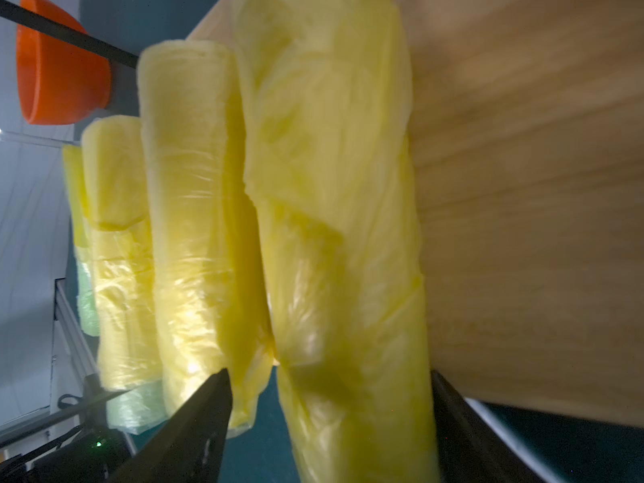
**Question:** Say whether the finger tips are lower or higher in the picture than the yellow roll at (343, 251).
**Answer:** lower

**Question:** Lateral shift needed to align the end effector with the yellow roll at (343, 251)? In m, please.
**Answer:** right 0.007 m

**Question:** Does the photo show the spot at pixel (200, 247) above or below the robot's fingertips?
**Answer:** above

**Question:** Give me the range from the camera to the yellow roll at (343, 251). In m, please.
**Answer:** 0.072 m

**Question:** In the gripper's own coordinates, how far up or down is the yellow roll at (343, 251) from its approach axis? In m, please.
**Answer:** up 0.053 m

